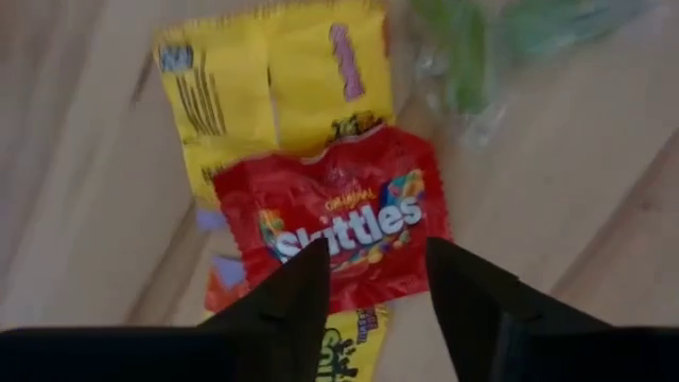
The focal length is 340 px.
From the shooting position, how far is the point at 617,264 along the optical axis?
140 mm

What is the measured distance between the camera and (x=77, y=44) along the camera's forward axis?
0.125m

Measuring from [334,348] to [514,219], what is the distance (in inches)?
3.60

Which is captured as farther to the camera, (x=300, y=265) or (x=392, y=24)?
(x=392, y=24)

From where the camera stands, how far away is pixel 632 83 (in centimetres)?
12.3

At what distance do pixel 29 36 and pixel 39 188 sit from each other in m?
0.058

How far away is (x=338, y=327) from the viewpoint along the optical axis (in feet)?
0.473

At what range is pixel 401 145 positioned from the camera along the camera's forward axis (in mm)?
123

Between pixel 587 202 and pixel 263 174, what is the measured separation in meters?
0.126

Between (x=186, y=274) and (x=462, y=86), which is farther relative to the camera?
(x=186, y=274)

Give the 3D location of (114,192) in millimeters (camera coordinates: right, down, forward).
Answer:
(-93, -1, 139)

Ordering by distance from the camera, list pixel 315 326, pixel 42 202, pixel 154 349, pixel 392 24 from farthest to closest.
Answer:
1. pixel 42 202
2. pixel 392 24
3. pixel 315 326
4. pixel 154 349

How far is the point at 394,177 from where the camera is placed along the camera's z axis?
12.3 cm

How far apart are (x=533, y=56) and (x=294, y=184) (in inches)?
3.81

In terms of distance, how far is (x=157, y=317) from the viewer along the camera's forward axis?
0.152 meters

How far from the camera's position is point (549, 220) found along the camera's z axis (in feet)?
0.448

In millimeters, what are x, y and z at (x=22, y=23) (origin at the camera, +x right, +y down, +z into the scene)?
(-116, -62, 124)

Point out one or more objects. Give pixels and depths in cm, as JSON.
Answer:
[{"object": "red candy packet", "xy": [338, 225], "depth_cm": 12.5}]
